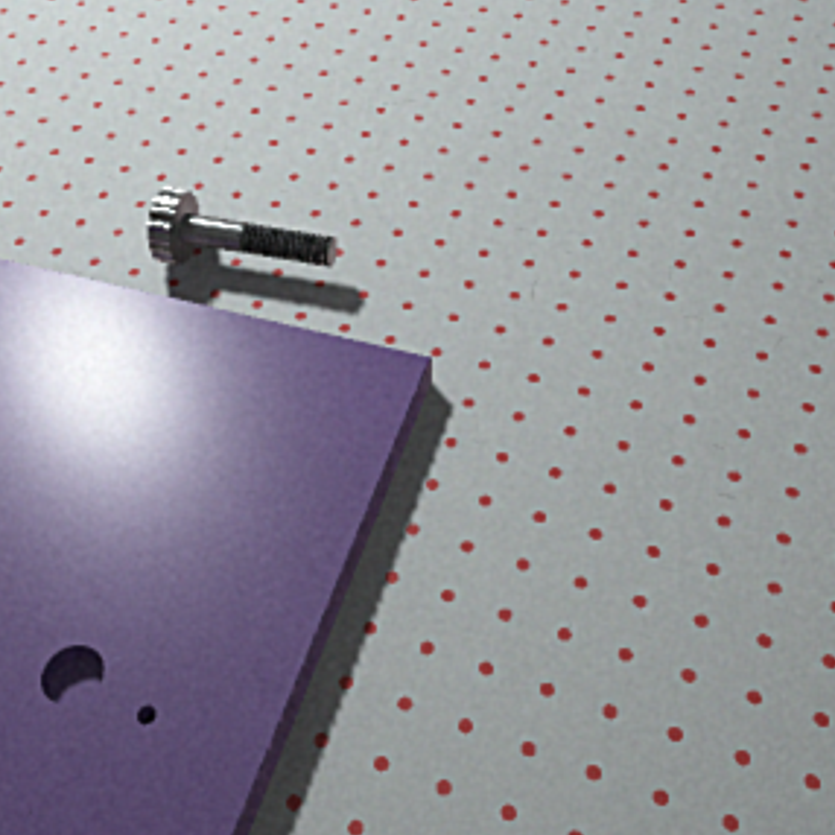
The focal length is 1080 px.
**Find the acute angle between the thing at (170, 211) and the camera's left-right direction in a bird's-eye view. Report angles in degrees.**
15°

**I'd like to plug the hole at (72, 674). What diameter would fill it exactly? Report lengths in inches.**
0.6 in

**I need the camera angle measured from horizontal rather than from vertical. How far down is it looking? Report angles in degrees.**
53°

